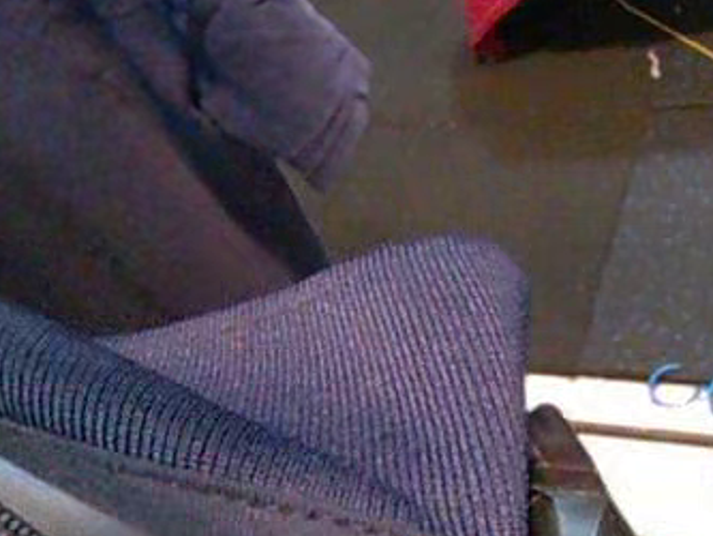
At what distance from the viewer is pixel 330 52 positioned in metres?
0.440

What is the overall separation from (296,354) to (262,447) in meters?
0.028

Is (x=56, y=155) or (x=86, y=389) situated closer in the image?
(x=86, y=389)

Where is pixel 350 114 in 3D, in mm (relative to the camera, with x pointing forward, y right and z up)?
(449, -3, 77)

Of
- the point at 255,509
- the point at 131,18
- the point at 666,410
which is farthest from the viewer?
the point at 666,410

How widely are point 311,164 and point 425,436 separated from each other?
0.384 m

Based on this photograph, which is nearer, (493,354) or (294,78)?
(493,354)

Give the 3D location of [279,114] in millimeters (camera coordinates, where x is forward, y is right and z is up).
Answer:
(442, -38, 76)

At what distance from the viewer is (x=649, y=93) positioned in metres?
1.165

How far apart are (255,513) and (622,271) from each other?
3.209 ft

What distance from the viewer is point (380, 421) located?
0.264ft

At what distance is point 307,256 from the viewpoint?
537 millimetres

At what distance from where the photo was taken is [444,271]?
0.098 m

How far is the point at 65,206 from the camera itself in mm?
426

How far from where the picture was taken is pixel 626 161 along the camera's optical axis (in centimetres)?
110.1

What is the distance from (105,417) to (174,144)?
39.6 centimetres

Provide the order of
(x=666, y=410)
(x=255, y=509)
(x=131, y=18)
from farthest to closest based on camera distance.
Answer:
(x=666, y=410)
(x=131, y=18)
(x=255, y=509)

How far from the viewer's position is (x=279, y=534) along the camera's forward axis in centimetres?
6.4

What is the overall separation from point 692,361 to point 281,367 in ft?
2.856

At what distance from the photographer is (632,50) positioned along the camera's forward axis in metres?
1.238

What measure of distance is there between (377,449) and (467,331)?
18mm

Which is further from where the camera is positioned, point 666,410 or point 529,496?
point 666,410

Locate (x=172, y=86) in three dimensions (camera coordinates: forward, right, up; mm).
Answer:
(435, -90, 88)
